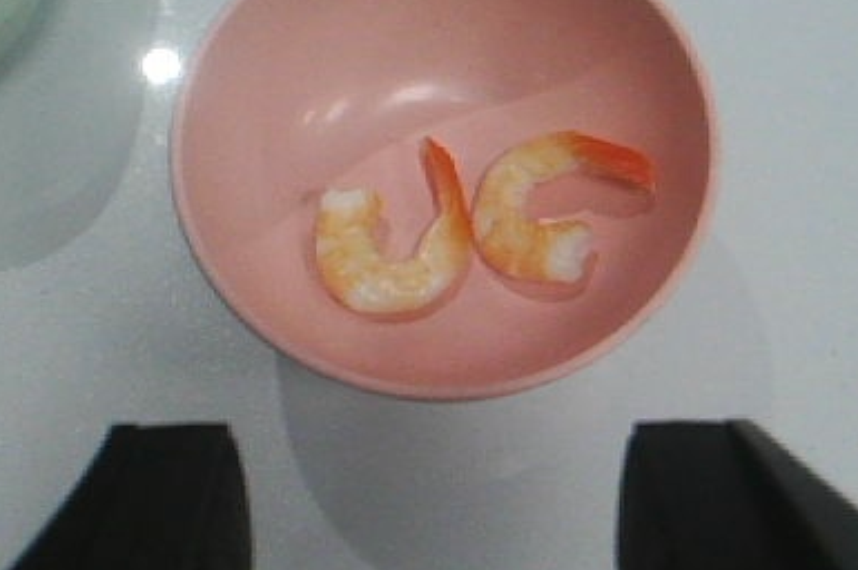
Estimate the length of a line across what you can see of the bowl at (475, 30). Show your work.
Physical span ≈ 13.6 cm
Edges: (172, 154), (716, 154)
Span in pixels = 716 − 172 = 544 px
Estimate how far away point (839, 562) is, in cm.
8.3
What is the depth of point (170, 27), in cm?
35.9
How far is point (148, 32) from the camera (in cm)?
35.8
